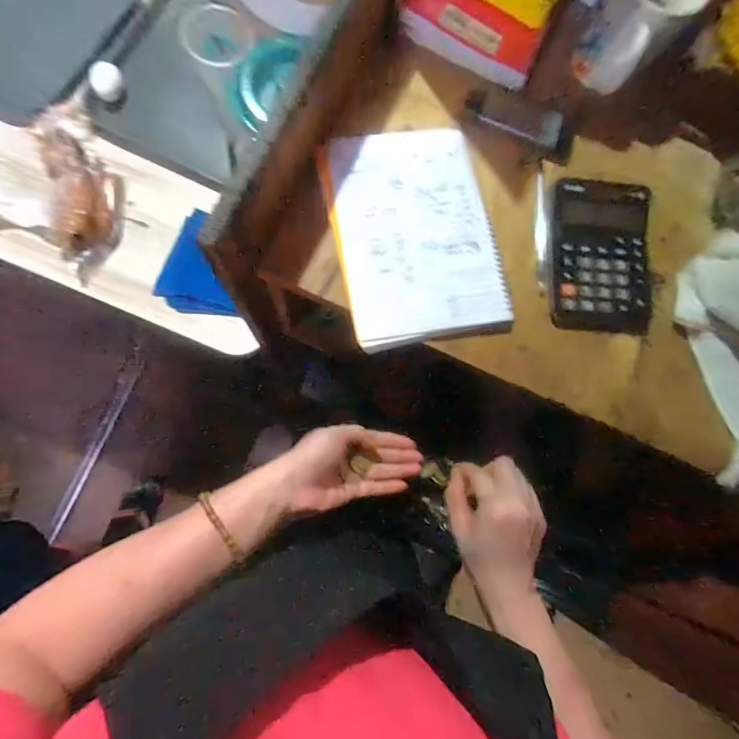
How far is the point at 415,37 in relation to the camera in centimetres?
41.0

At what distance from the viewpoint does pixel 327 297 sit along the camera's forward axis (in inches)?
14.42

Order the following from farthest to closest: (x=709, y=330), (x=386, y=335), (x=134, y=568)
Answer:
1. (x=709, y=330)
2. (x=386, y=335)
3. (x=134, y=568)

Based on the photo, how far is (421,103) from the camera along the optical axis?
41.8 cm

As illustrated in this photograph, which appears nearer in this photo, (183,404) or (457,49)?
(457,49)

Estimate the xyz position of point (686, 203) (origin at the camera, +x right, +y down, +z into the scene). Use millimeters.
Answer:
(341, -178, 421)

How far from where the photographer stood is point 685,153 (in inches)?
16.88

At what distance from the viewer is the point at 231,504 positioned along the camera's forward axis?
12.77 inches

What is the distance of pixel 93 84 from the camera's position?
0.643 meters

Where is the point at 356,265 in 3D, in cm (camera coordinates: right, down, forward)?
(-1.2, -9.7, 36.7)

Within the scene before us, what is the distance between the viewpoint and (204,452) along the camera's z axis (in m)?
1.050

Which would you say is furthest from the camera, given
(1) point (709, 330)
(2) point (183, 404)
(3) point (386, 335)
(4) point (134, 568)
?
(2) point (183, 404)

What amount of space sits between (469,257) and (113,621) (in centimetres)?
39.7

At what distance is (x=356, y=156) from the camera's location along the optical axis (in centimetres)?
37.7

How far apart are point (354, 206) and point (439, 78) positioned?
0.186 m

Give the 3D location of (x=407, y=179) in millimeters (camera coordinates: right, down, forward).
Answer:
(37, -184, 380)

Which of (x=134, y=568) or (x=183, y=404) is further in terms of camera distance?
(x=183, y=404)

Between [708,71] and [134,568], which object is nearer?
[134,568]

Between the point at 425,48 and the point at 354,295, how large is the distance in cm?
28.4

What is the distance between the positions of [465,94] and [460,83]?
0.013 metres

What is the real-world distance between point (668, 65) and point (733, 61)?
57mm

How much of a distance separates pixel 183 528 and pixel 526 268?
395 mm

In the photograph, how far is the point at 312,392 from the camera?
0.585 metres
